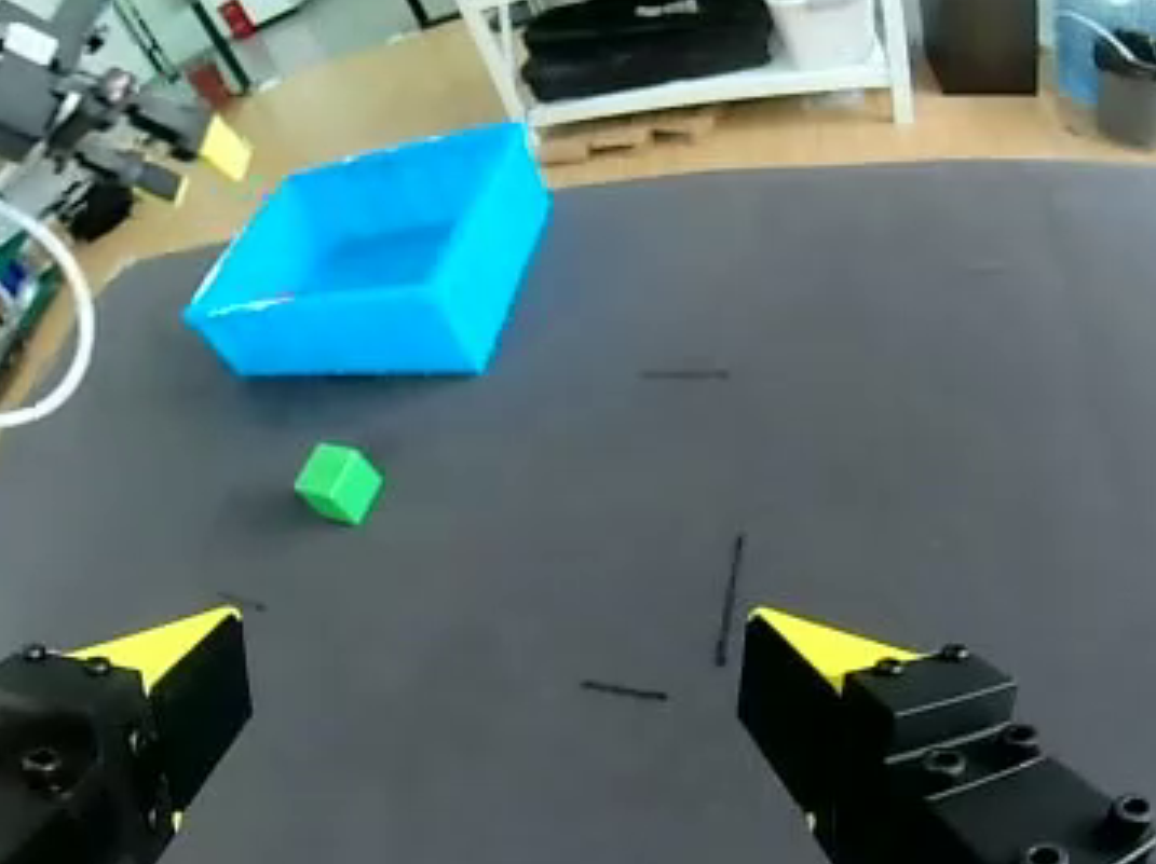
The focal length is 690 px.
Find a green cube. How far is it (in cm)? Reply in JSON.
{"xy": [338, 483], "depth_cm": 35.1}
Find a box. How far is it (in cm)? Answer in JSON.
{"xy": [374, 257], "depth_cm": 53.7}
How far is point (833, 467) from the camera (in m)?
0.280
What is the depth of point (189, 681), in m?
0.087
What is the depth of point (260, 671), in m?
0.322
